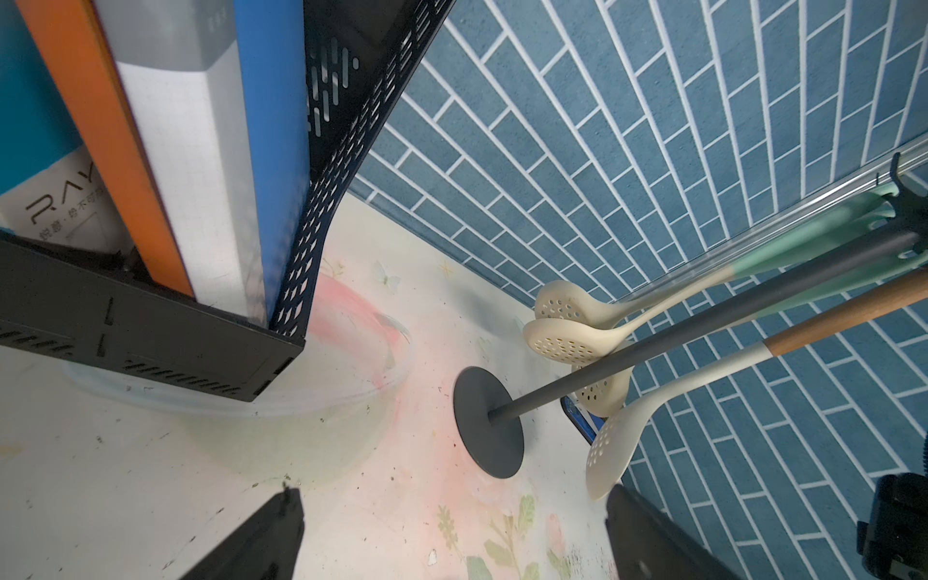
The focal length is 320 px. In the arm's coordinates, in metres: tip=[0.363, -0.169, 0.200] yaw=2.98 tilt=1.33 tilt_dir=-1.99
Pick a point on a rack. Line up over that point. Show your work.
Rack: at (85, 309)
Where the gripper would land: (224, 566)
Offset right in the picture ≈ -0.117 m
Offset up in the picture ≈ 0.079 m
Picture right, in the arm's axes = (cos(yaw), sin(yaw)) = (cos(2.98), sin(2.98)) = (-0.987, 0.161)
Picture up, in the arm's axes = (-sin(yaw), cos(yaw)) = (-0.161, -0.987)
Move = offset right × picture right + offset up × picture up = -0.117 × (-0.987, 0.161) + 0.079 × (-0.161, -0.987) = (0.103, -0.097) m
Target = tip + move = (0.363, -0.169) + (0.103, -0.097) = (0.466, -0.266) m
Distance to move = √(0.103² + (-0.097)²) = 0.141 m
Lined up to begin with (within 0.02 m)? 0.141 ≥ 0.02, so no
